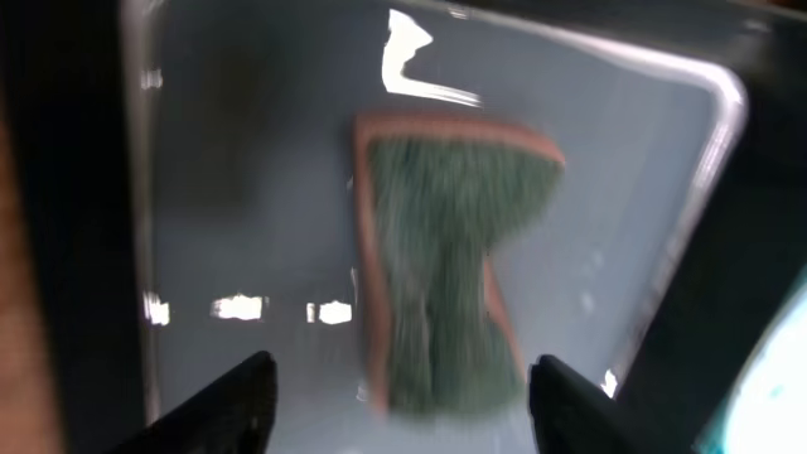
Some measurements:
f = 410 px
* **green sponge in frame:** yes
